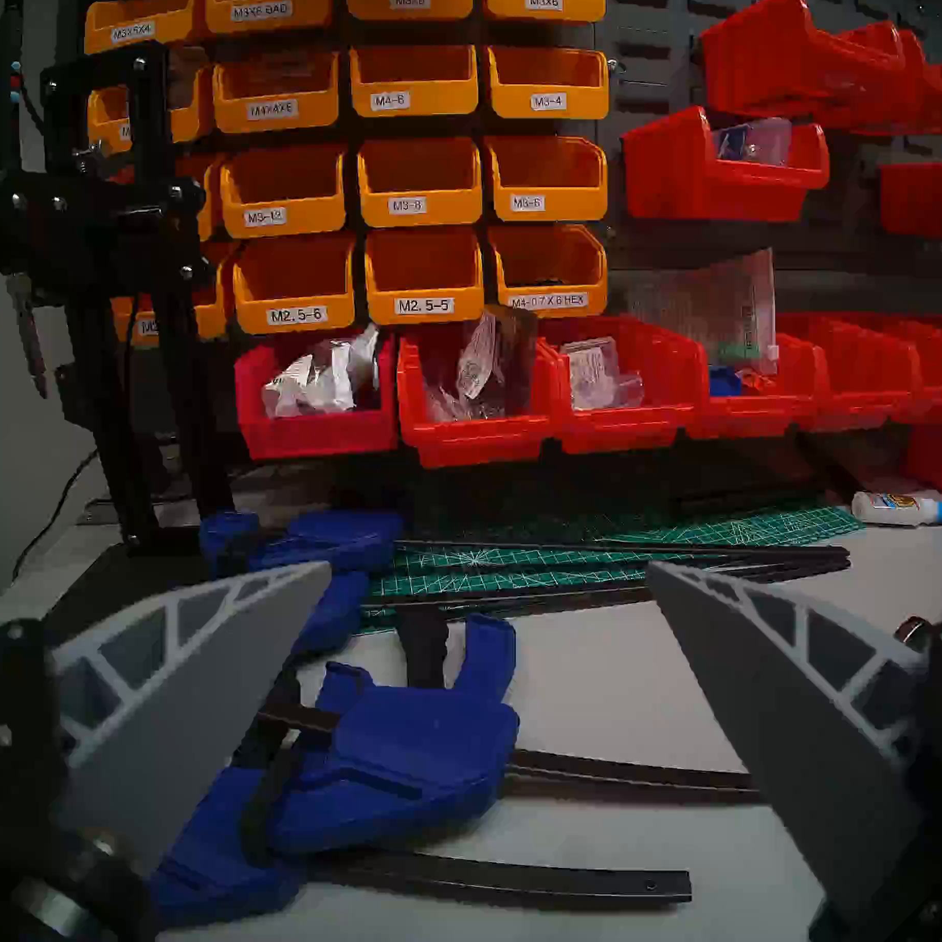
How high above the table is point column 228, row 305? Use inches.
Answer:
7.5 inches
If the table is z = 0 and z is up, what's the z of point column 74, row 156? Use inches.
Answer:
11.9 inches
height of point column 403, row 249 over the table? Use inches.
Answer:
8.8 inches
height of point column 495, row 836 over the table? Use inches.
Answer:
0.0 inches
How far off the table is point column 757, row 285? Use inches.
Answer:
7.6 inches
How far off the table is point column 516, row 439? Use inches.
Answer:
4.0 inches
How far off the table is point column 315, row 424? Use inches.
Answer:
4.6 inches
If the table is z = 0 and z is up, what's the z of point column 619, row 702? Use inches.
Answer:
0.0 inches
